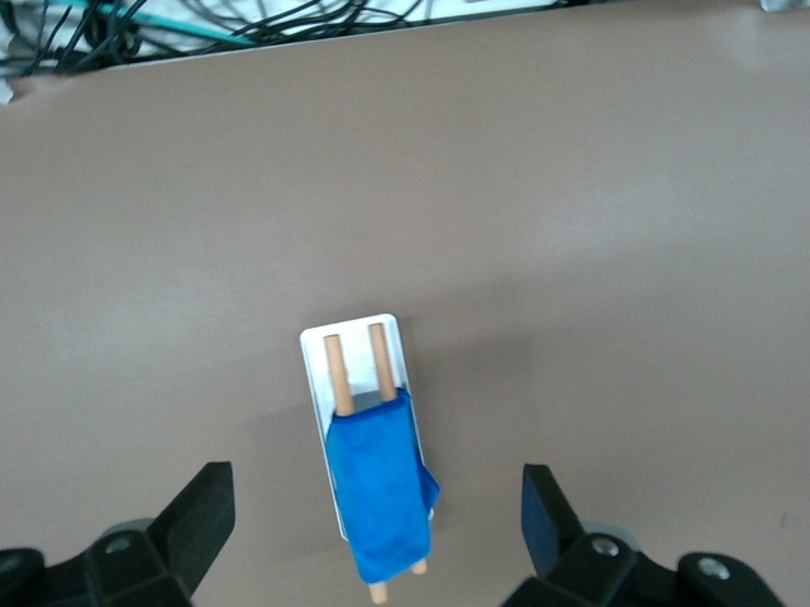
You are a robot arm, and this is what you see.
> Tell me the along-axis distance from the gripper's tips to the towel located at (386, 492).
I'd say 258 millimeters.
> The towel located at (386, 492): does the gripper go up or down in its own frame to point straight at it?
The gripper should go down.
